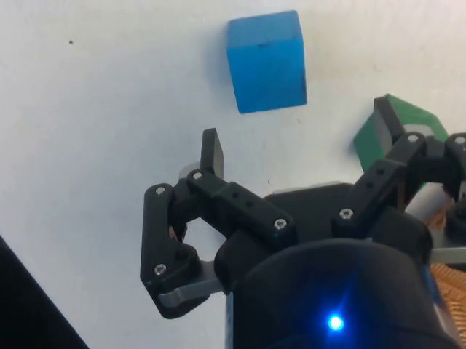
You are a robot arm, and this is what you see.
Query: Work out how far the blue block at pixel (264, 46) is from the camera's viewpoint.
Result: 28.0 centimeters, roughly.
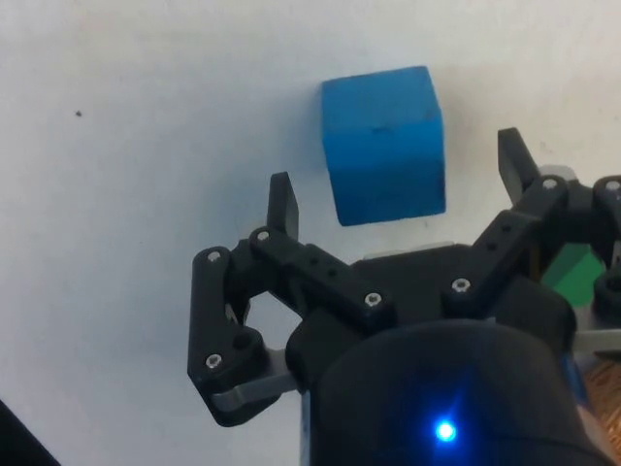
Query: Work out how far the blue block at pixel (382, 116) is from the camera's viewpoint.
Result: 24.2 centimeters, roughly.
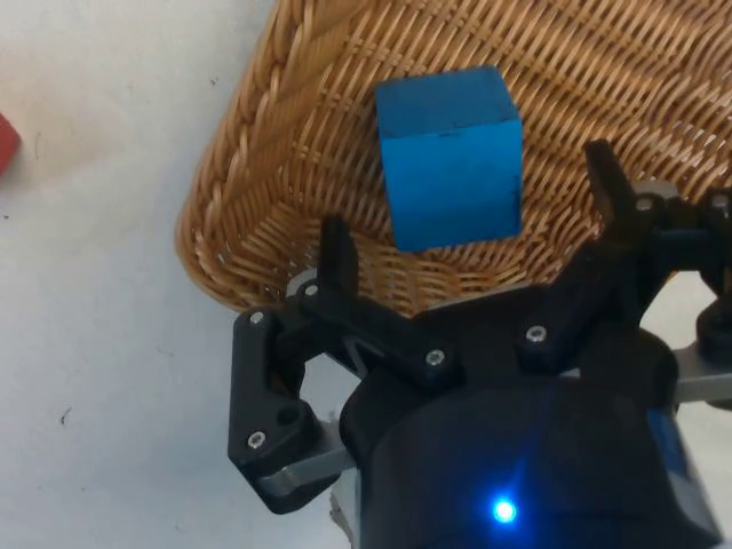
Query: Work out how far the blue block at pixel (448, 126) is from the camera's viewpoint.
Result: 24.2 centimeters, roughly.
